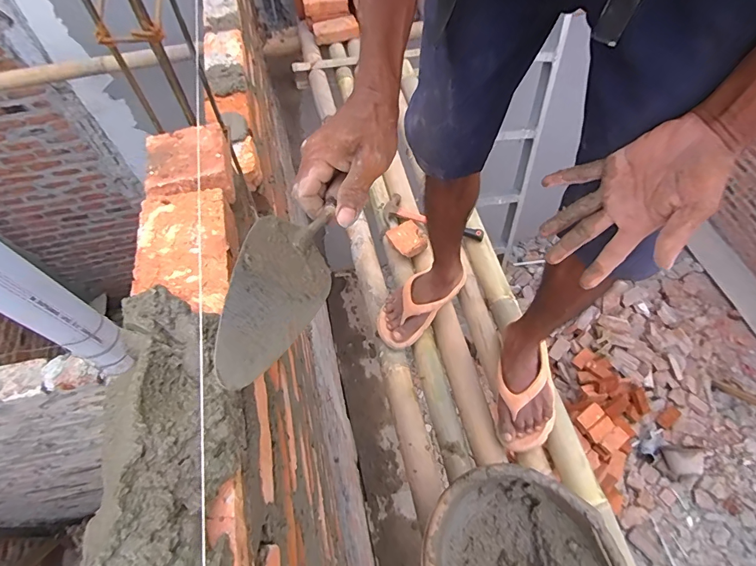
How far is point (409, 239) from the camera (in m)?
1.009
